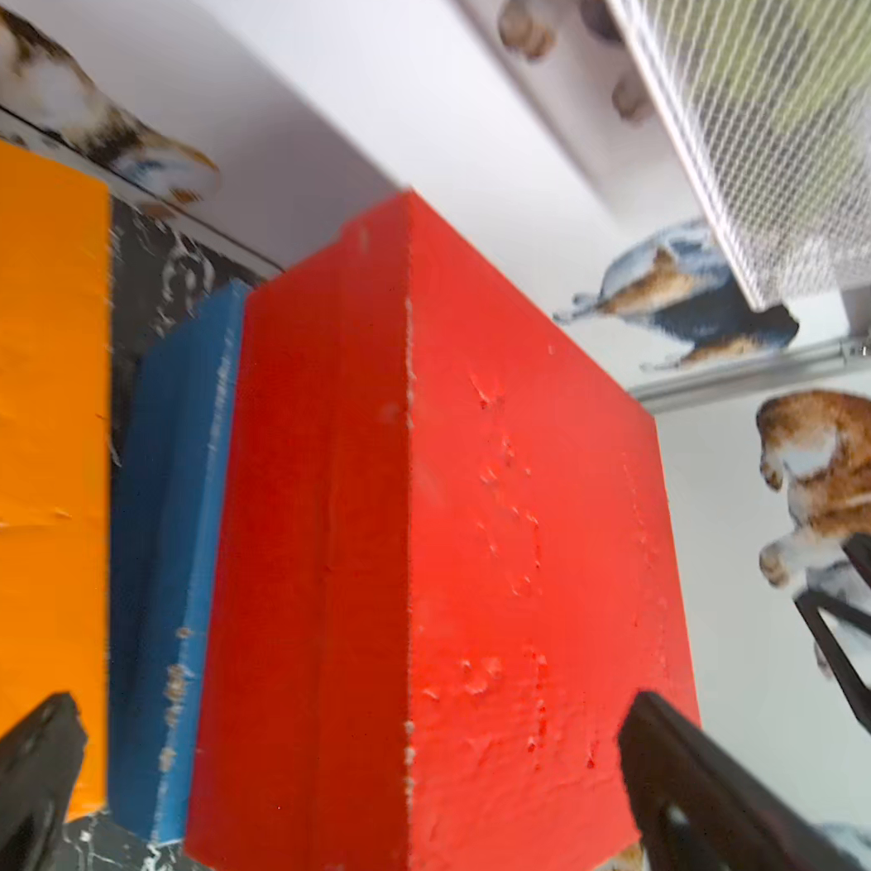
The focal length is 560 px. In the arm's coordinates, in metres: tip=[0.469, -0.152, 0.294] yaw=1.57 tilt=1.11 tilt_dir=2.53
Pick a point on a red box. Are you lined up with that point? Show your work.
Red box: at (447, 596)
Spot straight below the gripper: (8, 674)
Error right in the image: about 0.095 m
Error up in the image: about 0.024 m
Image right, in the arm's axes = (cos(yaw), sin(yaw)) = (cos(1.57), sin(1.57)) = (0.001, 1.000)
Image up, in the arm's axes = (-sin(yaw), cos(yaw)) = (-1.000, 0.001)
Move = error right * image right + error up * image up = 0.095 * (0.001, 1.000) + 0.024 * (-1.000, 0.001) = (-0.024, 0.095) m
Target = tip + move = (0.469, -0.152) + (-0.024, 0.095) = (0.445, -0.057) m
Length of the move = sqrt((-0.024)^2 + 0.095^2) = 0.098 m
Lined up (within 0.02 m)? 0.098 >= 0.02, so no
